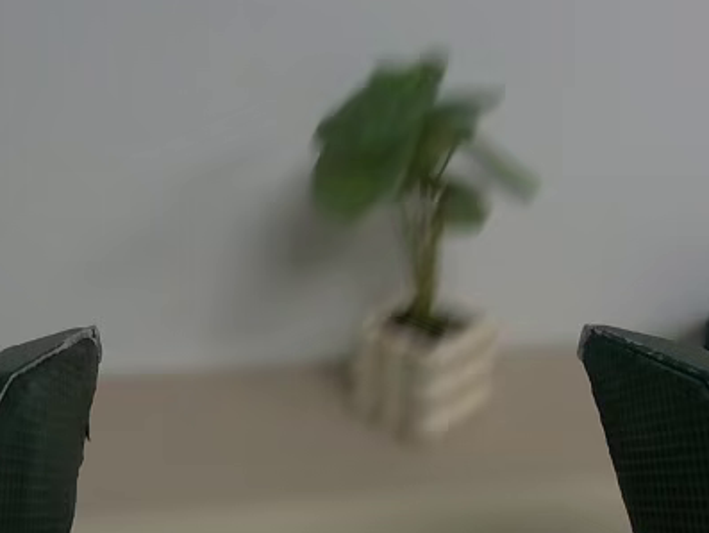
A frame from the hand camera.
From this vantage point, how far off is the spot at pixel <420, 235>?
About 54.9 cm

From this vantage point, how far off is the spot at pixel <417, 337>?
About 55.3 cm

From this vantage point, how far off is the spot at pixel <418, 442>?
About 53.9 cm

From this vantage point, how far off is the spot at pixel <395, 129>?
About 47.0 cm

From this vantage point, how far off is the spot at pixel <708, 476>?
About 7.7 cm

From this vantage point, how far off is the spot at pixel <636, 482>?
About 9.2 cm

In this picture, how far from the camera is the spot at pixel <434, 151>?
About 50.7 cm

